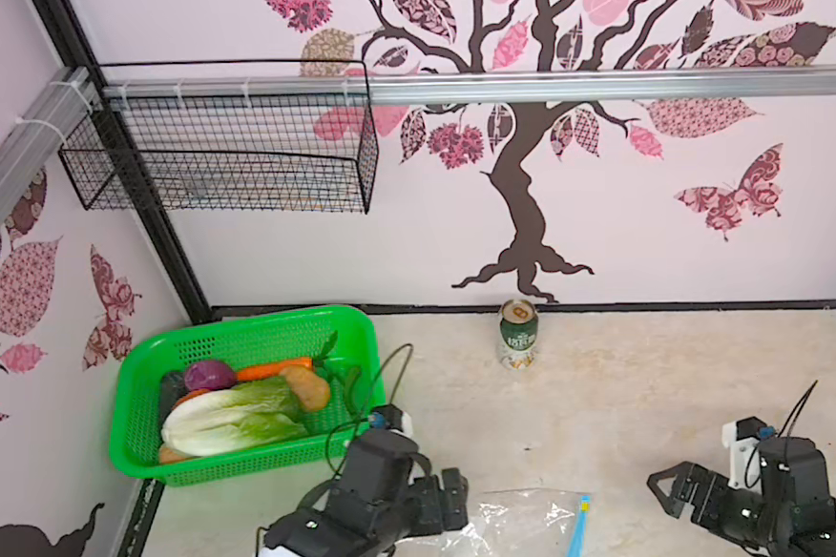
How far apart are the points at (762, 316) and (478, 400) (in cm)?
52.9
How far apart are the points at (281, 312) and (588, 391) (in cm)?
51.2
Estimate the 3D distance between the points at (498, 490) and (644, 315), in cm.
43.4
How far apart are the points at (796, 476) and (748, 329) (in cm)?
55.4
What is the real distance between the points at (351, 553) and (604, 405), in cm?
60.0
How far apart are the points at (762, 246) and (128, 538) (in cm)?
111.2
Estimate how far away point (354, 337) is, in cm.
110.4
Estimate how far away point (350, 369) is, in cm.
114.1
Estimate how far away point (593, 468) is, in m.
1.03
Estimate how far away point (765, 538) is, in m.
0.75
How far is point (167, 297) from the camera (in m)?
1.19
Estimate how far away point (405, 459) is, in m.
0.66
